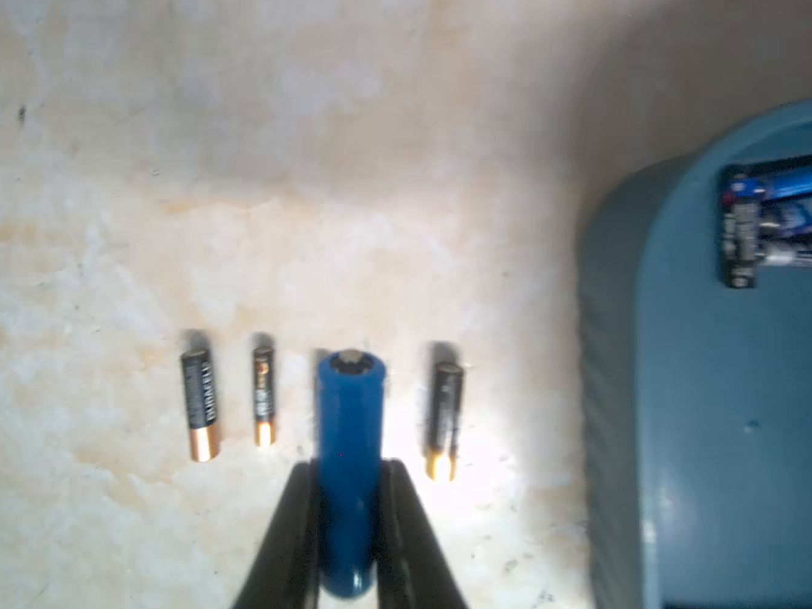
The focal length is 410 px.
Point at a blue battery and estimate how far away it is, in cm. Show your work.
Location: (351, 373)
Edge pixels: (318, 472), (379, 474)
Apparent span = √((379 − 318)² + (474 − 472)²) = 61 px
True span ≈ 1.2 cm
Depth = focal length × true span / apparent span = 410 × 1.2 / 61 = 8.1 cm
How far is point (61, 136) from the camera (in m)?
0.197
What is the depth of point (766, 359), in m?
0.176
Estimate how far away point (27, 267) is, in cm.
20.5
